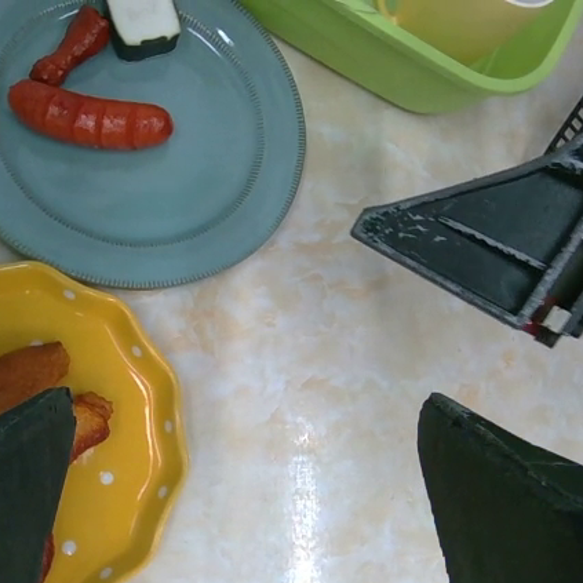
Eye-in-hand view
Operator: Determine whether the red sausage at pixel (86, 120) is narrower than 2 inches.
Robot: Yes
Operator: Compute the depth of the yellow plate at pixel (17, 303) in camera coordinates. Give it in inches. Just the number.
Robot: 13.0
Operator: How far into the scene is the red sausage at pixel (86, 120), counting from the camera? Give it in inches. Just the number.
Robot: 13.3
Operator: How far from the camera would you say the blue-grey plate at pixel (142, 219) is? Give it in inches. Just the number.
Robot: 14.2
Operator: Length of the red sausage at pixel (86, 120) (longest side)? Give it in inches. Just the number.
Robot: 3.6
